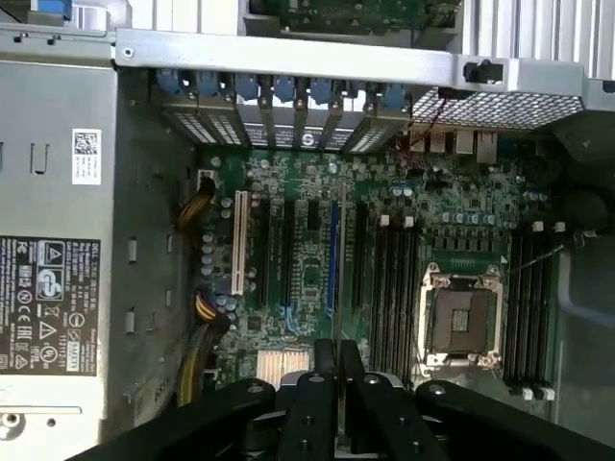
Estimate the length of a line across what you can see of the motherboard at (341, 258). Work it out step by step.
Real size: about 28.1 cm
Endpoints: (201, 253), (521, 266)
Apparent size = sqrt((521 - 201)^2 + (266 - 253)^2) = 320 px
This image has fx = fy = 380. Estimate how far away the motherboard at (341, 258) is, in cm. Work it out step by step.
Distance = focal length * real size / apparent size = 380 * 28.1 / 320 = 33.4 cm
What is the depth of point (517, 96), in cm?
22.7
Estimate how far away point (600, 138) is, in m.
0.25
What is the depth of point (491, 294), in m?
0.34
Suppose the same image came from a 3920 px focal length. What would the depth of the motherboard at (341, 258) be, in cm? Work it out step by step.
Distance = focal length * real size / apparent size = 3920 * 28.1 / 320 = 344.2 cm
